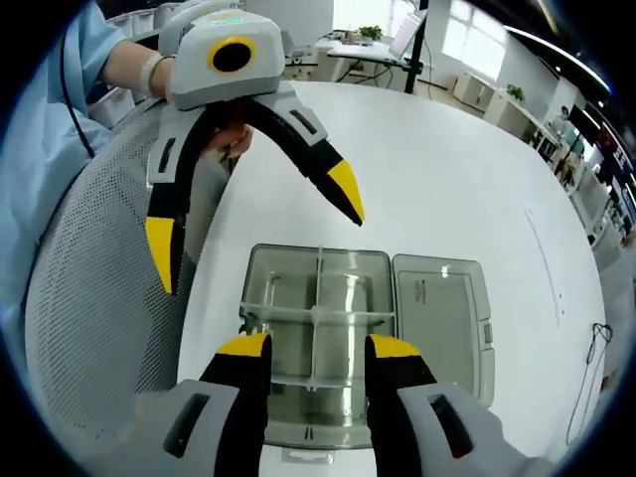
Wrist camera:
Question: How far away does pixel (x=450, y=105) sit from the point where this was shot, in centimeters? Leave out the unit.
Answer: 247.7

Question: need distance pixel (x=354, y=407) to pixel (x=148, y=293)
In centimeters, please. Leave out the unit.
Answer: 25.6

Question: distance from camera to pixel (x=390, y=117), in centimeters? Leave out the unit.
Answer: 40.2

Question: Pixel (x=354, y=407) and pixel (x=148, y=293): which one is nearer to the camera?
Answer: pixel (x=354, y=407)

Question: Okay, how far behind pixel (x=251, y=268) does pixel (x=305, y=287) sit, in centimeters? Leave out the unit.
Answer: 3.9

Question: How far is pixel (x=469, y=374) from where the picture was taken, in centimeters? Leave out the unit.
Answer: 13.1

